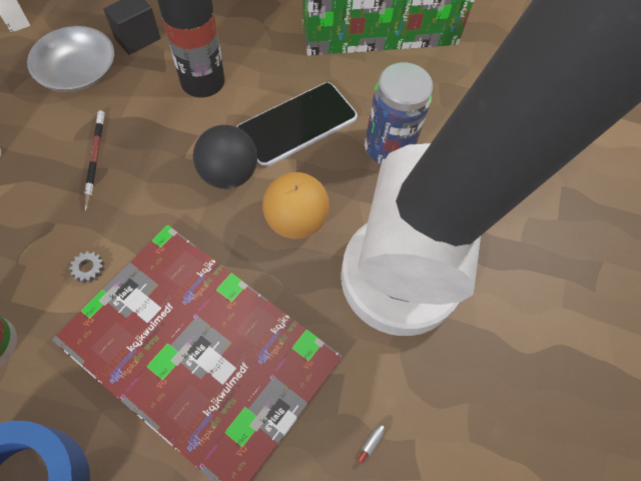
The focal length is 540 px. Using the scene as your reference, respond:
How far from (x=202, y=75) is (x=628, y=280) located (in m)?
0.570

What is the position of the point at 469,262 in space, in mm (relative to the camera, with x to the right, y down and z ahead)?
(123, 18, 447)

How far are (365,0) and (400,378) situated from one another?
0.465m

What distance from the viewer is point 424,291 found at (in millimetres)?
490

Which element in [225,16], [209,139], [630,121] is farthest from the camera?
[225,16]

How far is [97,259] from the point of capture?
1.977ft

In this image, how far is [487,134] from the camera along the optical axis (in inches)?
12.87

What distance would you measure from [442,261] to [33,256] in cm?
45.8

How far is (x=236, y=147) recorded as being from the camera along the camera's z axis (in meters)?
0.603

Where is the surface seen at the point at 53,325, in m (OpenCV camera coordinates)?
(-0.285, 0.090, 0.578)

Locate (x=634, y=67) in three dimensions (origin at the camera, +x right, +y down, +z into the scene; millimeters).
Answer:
(144, -79, 249)

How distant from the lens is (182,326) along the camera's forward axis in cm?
56.6

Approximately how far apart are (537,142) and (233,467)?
0.394 m

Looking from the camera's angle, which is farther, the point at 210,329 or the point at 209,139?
the point at 209,139

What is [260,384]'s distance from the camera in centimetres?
54.4

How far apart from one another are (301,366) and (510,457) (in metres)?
0.226

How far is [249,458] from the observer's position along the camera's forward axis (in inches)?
20.21

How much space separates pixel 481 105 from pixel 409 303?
0.932 feet

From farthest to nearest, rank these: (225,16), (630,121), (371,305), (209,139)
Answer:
(225,16) > (630,121) > (209,139) > (371,305)

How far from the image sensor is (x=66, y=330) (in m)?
0.559

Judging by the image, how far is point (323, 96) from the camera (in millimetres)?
717

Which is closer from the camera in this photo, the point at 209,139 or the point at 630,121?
the point at 209,139

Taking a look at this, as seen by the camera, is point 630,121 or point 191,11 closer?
point 191,11
